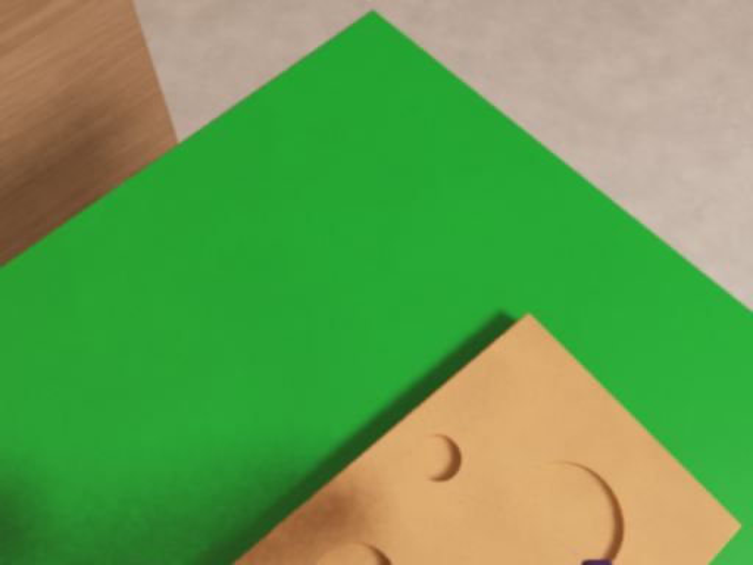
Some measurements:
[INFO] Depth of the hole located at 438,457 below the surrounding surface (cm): 0.4
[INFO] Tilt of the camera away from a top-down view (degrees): 25
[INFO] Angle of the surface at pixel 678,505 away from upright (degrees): 90
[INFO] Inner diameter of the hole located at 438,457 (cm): 1.7
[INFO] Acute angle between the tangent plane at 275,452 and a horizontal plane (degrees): 0
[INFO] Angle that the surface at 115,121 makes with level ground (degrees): 90
